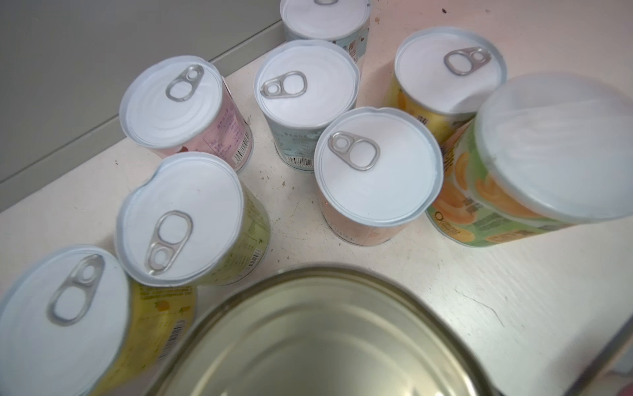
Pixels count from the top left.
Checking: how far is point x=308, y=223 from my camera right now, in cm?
about 18.4 cm
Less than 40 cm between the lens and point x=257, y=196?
yes
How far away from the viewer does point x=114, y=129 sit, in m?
about 0.213 m
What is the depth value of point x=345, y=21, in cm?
about 17.6 cm
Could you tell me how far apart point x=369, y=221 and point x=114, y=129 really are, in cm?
about 25.4 cm
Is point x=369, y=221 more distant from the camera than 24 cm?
no
